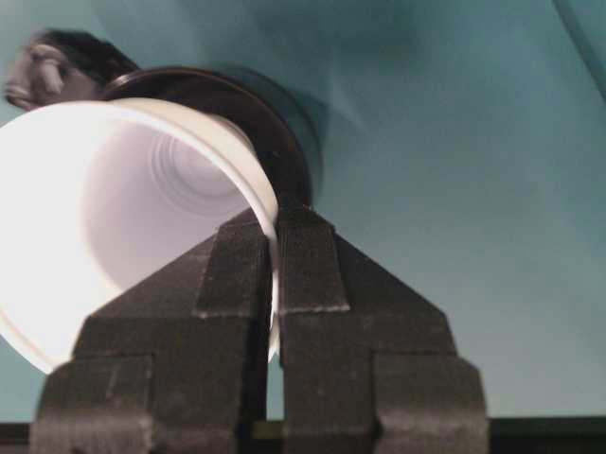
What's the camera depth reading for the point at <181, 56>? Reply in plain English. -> In camera coordinates, the point at <181, 56> has a depth of 215 millimetres.
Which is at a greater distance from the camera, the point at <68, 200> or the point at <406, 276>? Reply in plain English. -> For the point at <68, 200> versus the point at <406, 276>, the deeper object is the point at <406, 276>.
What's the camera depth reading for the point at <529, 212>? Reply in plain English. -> The point at <529, 212> sits 223 millimetres from the camera.
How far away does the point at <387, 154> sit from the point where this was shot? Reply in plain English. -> The point at <387, 154> has a depth from the camera of 221 millimetres.
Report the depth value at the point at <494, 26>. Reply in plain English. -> From the lens, the point at <494, 26> is about 205 millimetres away.
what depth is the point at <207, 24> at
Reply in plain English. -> The point at <207, 24> sits 211 millimetres from the camera.
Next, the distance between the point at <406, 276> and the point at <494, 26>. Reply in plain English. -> A straight line from the point at <406, 276> to the point at <494, 26> would be 94 millimetres long.
